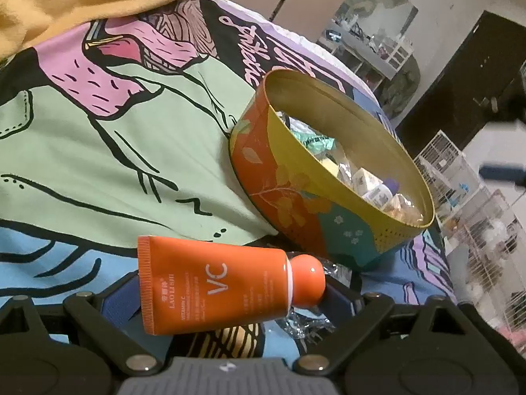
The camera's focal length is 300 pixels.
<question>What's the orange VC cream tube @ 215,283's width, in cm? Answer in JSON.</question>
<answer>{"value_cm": 3.5}</answer>
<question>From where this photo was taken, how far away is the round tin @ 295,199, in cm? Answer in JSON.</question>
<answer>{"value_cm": 25.5}</answer>
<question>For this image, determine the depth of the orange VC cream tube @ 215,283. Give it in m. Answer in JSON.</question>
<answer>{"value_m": 0.117}</answer>
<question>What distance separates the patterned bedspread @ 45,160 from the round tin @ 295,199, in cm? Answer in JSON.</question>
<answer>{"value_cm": 21.4}</answer>
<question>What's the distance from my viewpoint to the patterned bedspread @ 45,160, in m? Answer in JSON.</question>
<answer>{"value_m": 0.200}</answer>
